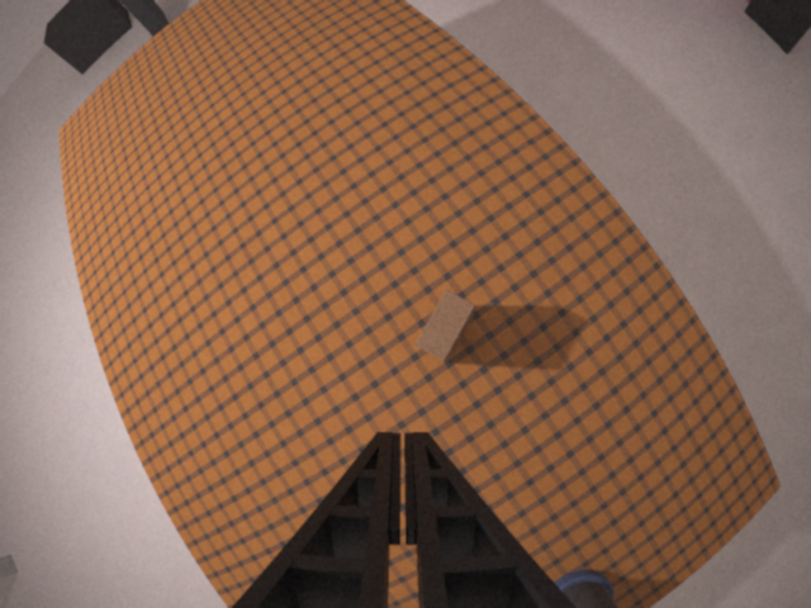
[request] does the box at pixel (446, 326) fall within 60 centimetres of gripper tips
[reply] yes
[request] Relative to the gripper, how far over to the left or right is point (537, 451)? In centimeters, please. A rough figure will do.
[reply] right: 16 centimetres
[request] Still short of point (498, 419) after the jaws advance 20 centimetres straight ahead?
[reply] yes
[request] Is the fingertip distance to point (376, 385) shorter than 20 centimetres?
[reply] no
